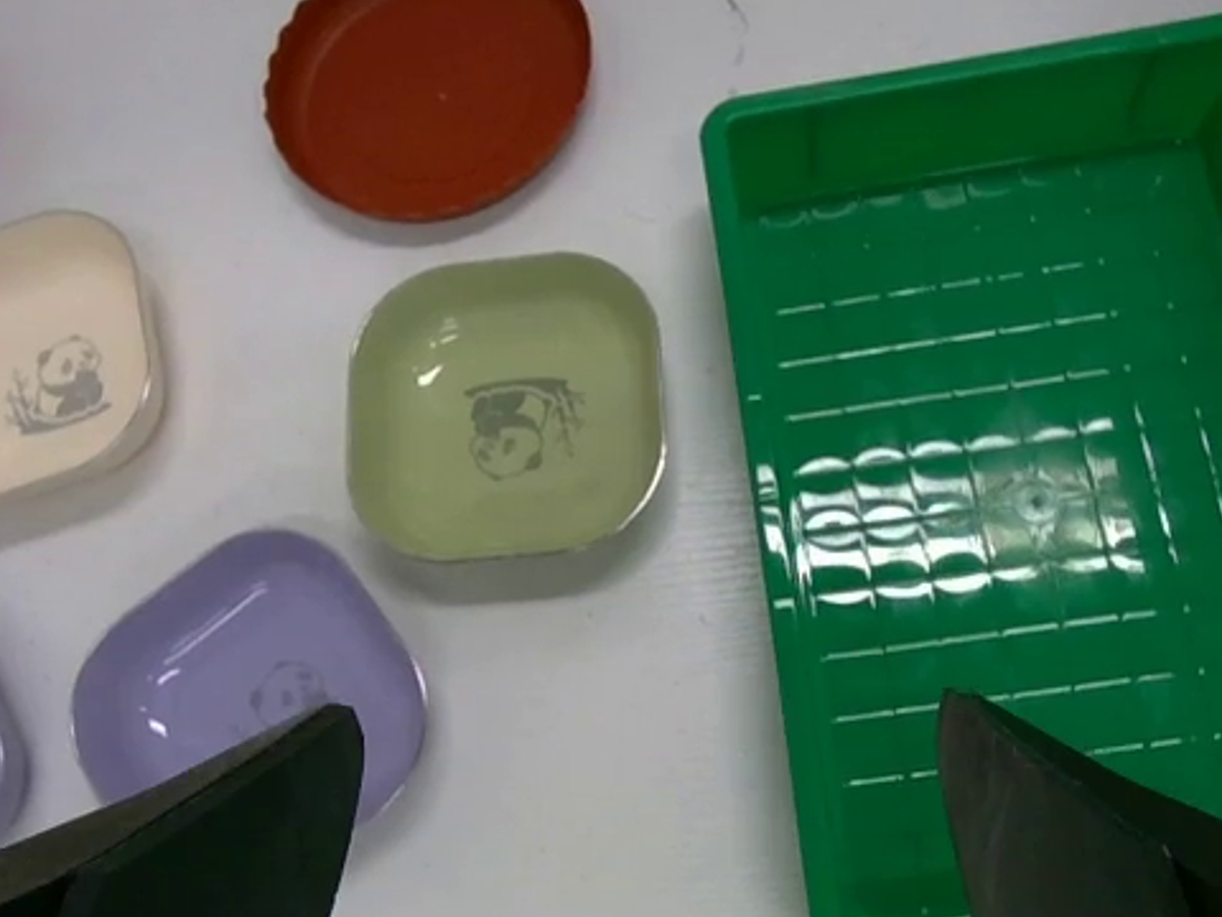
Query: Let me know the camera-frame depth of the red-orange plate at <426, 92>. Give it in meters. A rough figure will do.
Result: Roughly 0.53 meters.
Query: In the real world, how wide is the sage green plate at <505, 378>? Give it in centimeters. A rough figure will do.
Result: Just about 14 centimeters.
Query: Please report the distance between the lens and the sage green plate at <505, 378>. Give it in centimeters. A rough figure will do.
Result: 48 centimeters, roughly.
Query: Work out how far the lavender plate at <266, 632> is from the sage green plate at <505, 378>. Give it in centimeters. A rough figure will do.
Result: About 16 centimeters.
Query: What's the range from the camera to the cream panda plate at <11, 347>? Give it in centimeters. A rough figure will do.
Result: Roughly 52 centimeters.
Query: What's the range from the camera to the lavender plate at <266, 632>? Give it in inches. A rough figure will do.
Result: Somewhere near 18 inches.
